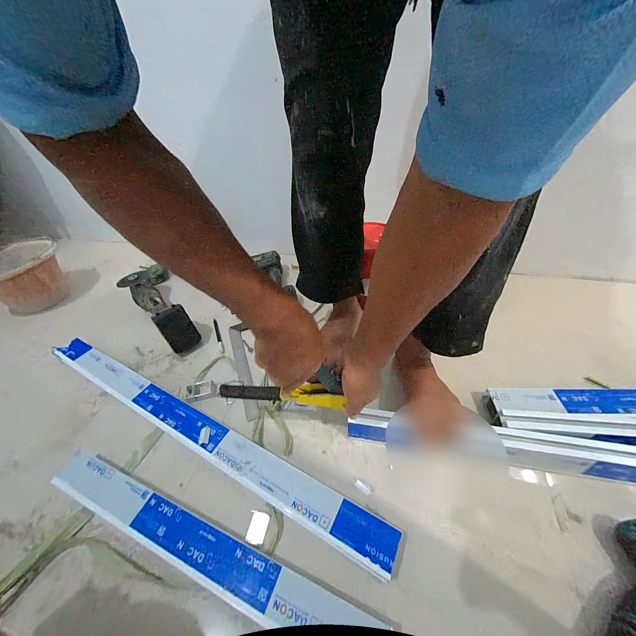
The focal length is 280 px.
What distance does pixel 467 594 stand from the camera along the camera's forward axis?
375mm

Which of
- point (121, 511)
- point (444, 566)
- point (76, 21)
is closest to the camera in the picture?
point (76, 21)

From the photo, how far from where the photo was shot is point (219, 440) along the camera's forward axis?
20.59 inches

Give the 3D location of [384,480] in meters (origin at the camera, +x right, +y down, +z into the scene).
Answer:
(0.116, 0.282, 0.484)

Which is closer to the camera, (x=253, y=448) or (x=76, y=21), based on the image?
(x=76, y=21)

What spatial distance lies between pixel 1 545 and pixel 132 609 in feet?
0.846

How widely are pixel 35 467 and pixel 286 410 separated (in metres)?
0.496

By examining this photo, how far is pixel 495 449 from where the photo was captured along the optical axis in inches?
19.19

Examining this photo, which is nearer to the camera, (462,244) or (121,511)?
(462,244)

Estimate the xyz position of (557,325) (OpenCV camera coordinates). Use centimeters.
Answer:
(60.2, 1.9, 69.7)

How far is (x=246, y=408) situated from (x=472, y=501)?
451 mm

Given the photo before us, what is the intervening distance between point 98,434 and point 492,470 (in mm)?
780

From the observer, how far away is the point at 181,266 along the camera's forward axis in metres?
0.295

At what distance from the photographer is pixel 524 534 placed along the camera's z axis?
41.6cm

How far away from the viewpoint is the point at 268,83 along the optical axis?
0.657 m

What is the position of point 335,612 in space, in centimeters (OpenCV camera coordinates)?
(2.2, 37.0, 34.8)

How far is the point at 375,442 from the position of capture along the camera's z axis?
1.710 ft

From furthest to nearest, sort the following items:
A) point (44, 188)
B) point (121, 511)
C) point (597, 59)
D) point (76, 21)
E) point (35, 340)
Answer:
point (44, 188) > point (35, 340) > point (121, 511) > point (76, 21) > point (597, 59)

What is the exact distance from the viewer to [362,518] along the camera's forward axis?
0.420 metres

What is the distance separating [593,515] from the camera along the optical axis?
1.400ft

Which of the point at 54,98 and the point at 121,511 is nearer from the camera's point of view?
the point at 54,98

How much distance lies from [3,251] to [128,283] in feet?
1.462

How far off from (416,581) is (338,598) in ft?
0.380
